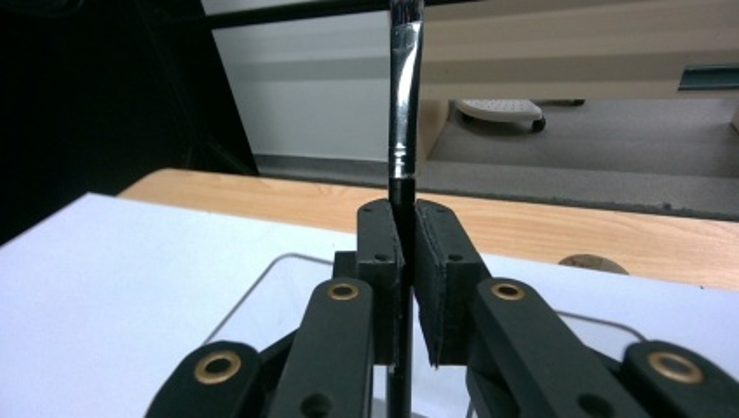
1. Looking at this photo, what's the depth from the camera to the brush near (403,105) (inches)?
3.6 inches
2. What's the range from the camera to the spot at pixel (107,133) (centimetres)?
121.1 centimetres
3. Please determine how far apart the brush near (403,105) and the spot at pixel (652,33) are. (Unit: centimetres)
123.2 centimetres
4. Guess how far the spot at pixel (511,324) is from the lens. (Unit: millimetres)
62 millimetres
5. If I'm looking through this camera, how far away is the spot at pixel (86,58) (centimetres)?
113.1 centimetres
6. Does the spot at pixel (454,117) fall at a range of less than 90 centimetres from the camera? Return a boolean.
False
